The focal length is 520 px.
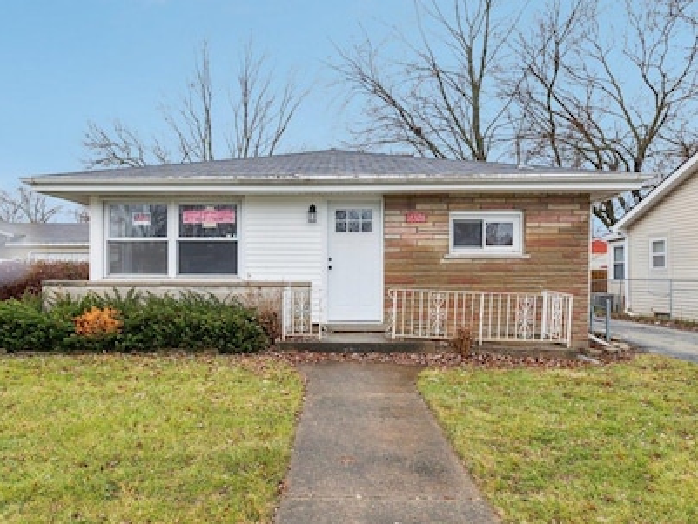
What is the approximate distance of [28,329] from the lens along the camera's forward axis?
715 cm

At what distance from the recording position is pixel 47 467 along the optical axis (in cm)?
346

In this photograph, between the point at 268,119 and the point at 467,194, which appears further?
the point at 268,119

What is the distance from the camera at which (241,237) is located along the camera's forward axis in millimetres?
8474

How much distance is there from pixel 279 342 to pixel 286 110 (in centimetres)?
1819

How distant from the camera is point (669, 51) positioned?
21119mm

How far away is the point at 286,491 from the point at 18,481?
5.60 ft

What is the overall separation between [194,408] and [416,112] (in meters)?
20.2

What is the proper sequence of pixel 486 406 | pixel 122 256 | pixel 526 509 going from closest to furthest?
pixel 526 509 < pixel 486 406 < pixel 122 256

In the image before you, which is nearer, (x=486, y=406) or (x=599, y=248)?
(x=486, y=406)

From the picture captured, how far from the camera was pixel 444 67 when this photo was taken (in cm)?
2186

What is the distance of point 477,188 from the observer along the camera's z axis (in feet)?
26.4

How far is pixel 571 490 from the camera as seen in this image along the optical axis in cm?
339

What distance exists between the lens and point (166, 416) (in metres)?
4.52

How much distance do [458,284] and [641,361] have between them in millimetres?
2686

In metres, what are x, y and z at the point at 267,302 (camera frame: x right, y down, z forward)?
(-1.29, 0.61, 8.05)

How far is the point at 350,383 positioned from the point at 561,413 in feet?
7.08

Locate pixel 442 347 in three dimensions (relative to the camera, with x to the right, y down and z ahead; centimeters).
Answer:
(131, 119, 753)

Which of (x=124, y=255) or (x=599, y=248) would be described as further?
(x=599, y=248)

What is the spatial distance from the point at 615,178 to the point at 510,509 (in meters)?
6.31

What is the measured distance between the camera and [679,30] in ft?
68.0

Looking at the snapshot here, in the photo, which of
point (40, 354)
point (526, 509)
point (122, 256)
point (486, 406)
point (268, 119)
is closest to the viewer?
point (526, 509)

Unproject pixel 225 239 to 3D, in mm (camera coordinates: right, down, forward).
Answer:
(-2072, -389, 8507)
